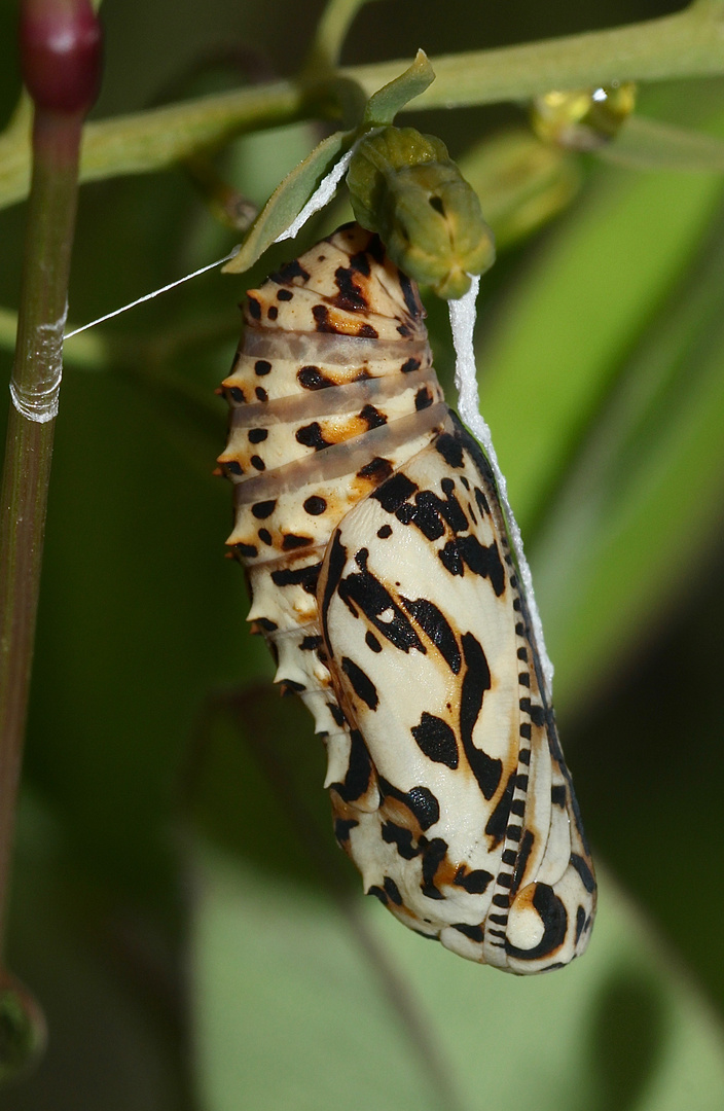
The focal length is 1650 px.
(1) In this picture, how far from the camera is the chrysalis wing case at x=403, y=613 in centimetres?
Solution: About 4.7 centimetres
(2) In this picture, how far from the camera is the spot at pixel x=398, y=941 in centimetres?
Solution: About 5.8 centimetres
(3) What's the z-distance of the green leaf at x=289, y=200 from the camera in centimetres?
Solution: About 4.0 centimetres
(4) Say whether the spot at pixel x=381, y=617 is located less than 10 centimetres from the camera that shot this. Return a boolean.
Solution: True
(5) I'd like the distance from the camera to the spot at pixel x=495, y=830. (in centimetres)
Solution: About 5.0 centimetres
